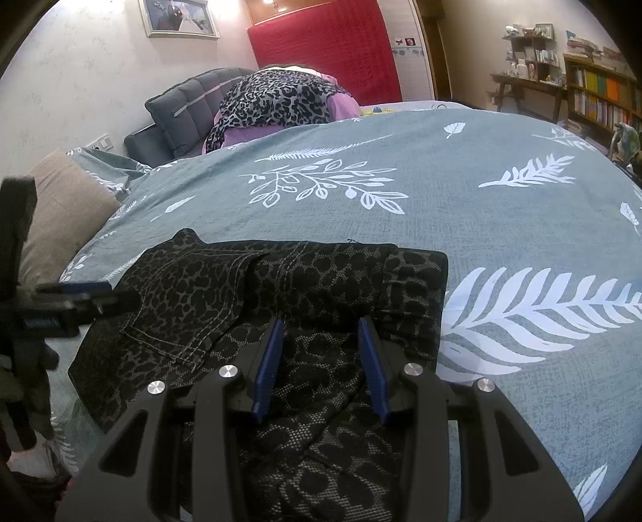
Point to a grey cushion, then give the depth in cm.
(180, 108), 106 centimeters
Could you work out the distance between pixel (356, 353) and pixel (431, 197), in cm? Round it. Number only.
22
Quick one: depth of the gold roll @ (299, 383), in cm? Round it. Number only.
gold roll not found
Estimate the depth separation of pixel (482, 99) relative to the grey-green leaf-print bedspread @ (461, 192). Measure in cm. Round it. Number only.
249
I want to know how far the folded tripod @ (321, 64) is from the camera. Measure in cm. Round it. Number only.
no folded tripod visible
